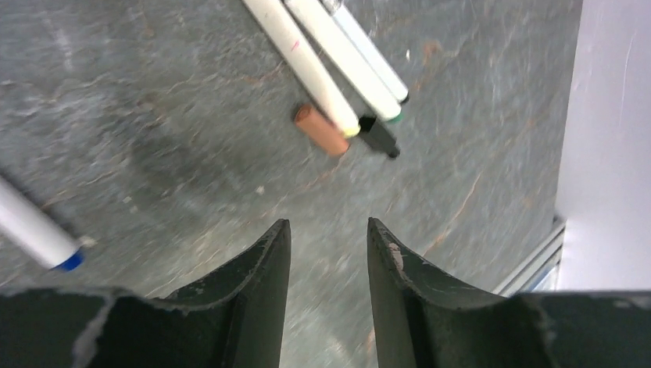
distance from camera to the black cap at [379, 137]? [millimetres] Approx. 193 millimetres
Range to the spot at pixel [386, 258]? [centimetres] Approx. 9.9 centimetres
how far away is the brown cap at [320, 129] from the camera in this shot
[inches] Approx. 6.7 inches
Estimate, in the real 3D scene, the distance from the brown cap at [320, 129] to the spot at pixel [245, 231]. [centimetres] Approx. 6.3 centimetres
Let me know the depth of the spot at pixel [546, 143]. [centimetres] Approx. 37.2 centimetres
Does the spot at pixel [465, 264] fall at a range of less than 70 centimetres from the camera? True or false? True
